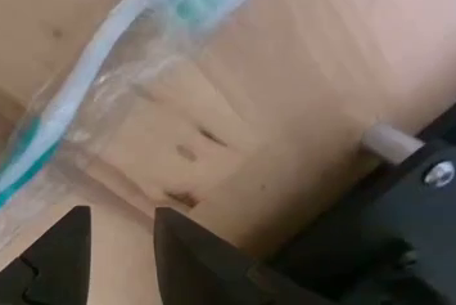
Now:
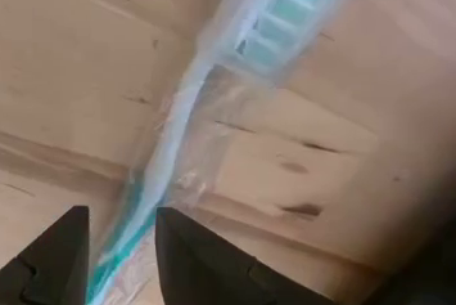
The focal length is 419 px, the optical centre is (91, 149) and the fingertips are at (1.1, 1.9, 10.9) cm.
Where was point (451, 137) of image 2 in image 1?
[313, 156]
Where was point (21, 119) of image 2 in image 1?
out of view
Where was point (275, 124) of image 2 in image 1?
[178, 99]
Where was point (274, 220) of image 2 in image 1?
[153, 204]
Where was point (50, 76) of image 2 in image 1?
out of view
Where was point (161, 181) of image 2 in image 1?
[54, 132]
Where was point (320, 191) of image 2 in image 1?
[201, 182]
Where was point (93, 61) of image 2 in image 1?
out of view
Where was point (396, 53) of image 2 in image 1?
[290, 58]
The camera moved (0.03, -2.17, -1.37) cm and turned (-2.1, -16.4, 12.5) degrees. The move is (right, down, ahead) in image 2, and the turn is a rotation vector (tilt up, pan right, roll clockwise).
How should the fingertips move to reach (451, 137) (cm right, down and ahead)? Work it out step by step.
Same point in image 1: (313, 156)
Lens distortion: small
Corrected for the turn = (313, 156) rotated by (2.1, 16.4, -12.5) degrees = (493, 66)
Shift in y = 66 - 137 = -71 px
Pixels from centre = 66 - 149 = -83 px
Depth = (focal length × move down - pixels from centre × move ahead) / shift = (419 × (-2.17) - (-83) × (-1.37)) / (-71) = (-909.23 - 113.71) / (-71) = -1022.94 / (-71) = 14.4 cm
Right of the camera ≈ 12.6 cm
Down from the camera ≈ -0.4 cm
From the fingertips = (right, down, depth) - fingertips = (12.6, -0.4, 14.4) - (1.1, 1.9, 10.9) = (11.5, -2.3, 3.5) cm
Between the fingers? no
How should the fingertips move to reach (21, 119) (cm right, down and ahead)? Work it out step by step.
Same point in image 1: out of view, so can't triangulate
Depth by eye ≈ 12.1 cm
Right of the camera = (x - centre x) × depth / focal length = (21 - 91) × 12.1 / 419 = -2.0 cm
Down from the camera = (y - centre y) × depth / focal length = (119 - 149) × 12.1 / 419 = -0.9 cm
From the fingertips = (right, down, depth) - fingertips = (-2.0, -0.9, 12.1) - (1.1, 1.9, 10.9) = (-3.1, -2.8, 1.2) cm
Between the fingers? no
